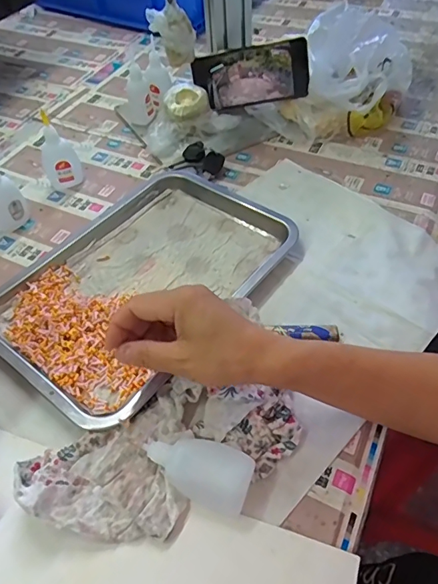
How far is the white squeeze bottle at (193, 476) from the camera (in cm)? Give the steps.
Opposite edges: (144, 447), (250, 483)
True size across the view ≈ 8.6 cm
Size in pixels = √((250 − 144)² + (483 − 447)²) = 112 px
Focal length ≈ 460 px
Depth = focal length × true size ÷ size in pixels = 460 × 8.6 ÷ 112 = 35.3 cm
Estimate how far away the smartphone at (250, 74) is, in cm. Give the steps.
Opposite edges: (193, 82), (308, 62)
True size across the view ≈ 16.9 cm
Size in pixels = √((308 − 193)² + (82 − 62)²) = 117 px
Depth = focal length × true size ÷ size in pixels = 460 × 16.9 ÷ 117 = 66.4 cm
